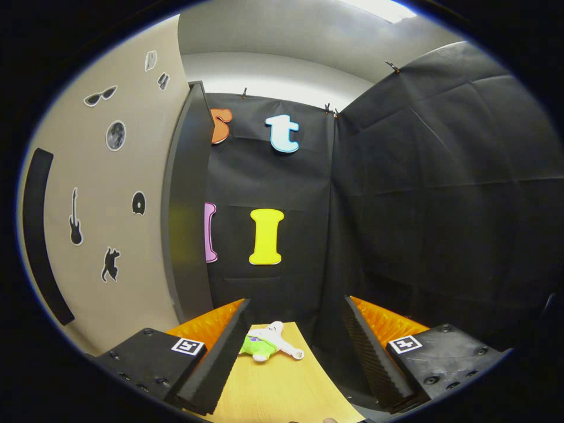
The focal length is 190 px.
distance camera the surface at <227, 121>
81.6cm
The surface at <286, 242> and the surface at <138, 266>: distance?
74.7cm
Tell me the distance between the camera and the surface at <358, 262>.
75.4cm
